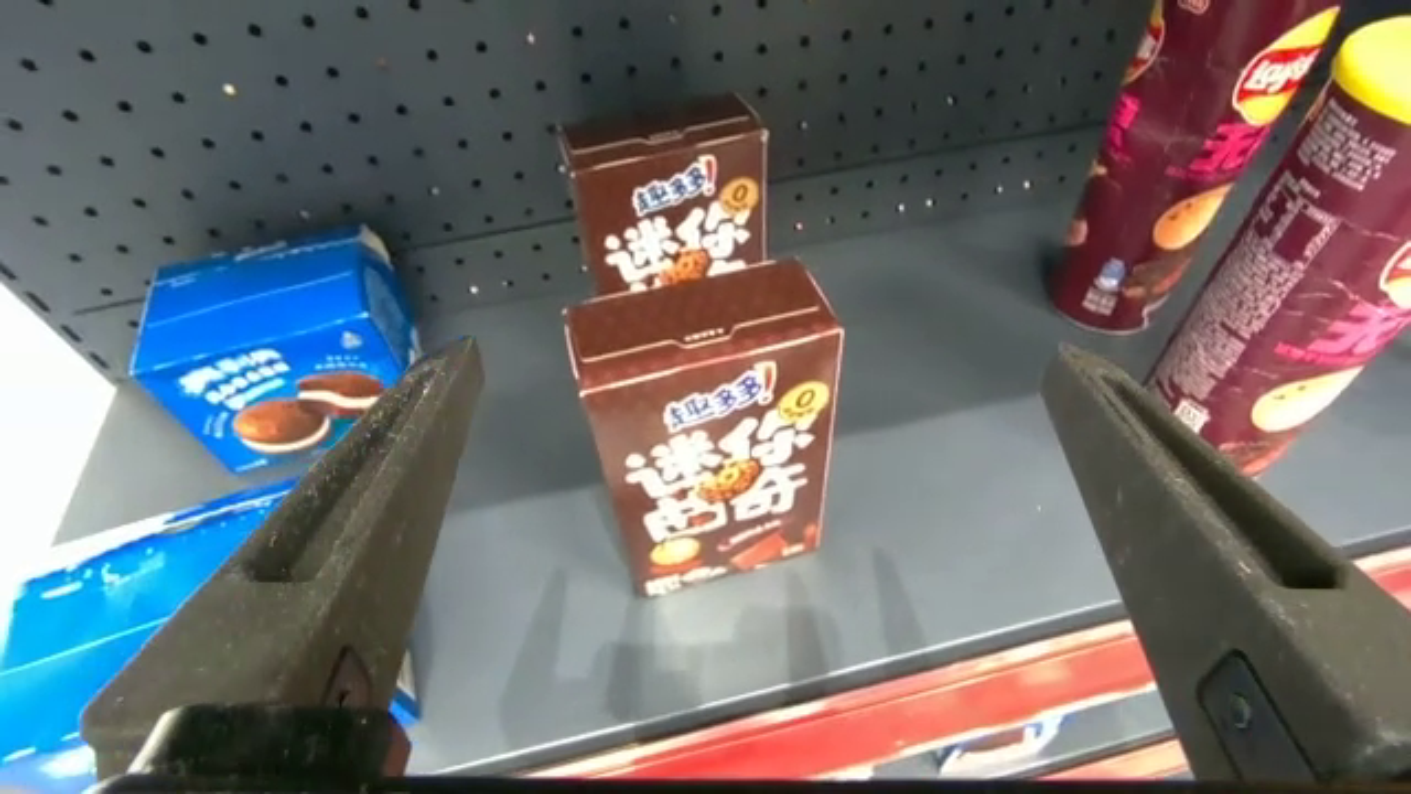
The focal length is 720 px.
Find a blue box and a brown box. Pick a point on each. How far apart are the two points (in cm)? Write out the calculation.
Blue box: pixel (276, 338), depth ~ 36.3 cm
Brown box: pixel (702, 356), depth ~ 25.7 cm
Offset across the image ~ 21.9 cm
Depth offset = 36.3 - 25.7 = 10.6 cm
Straight-line distance = sqrt(offset across the image**2 + depth offset**2) = sqrt(21.9**2 + 10.6**2) = 24.3 cm
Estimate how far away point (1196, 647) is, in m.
0.084
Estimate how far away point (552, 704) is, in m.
0.312
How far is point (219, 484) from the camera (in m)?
0.404
